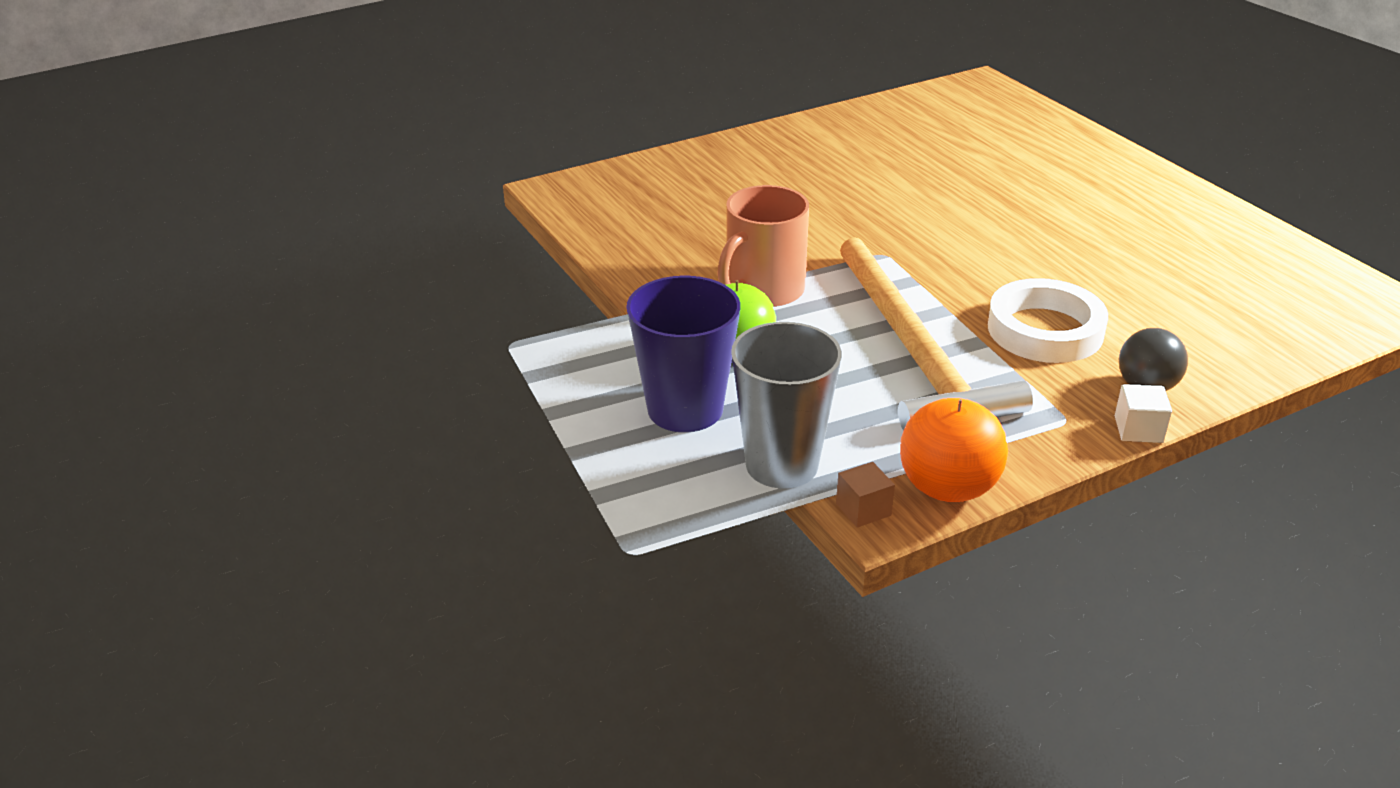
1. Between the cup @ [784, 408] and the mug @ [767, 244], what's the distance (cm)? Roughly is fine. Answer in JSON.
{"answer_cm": 27}
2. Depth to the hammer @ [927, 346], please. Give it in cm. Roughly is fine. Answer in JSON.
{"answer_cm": 113}
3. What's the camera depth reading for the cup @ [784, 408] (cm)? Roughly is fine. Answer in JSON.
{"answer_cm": 96}
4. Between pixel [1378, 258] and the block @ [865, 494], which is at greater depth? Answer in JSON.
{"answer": "pixel [1378, 258]"}
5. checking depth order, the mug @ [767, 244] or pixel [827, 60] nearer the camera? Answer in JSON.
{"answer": "mug @ [767, 244]"}
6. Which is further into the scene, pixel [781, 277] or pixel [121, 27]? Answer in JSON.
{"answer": "pixel [121, 27]"}
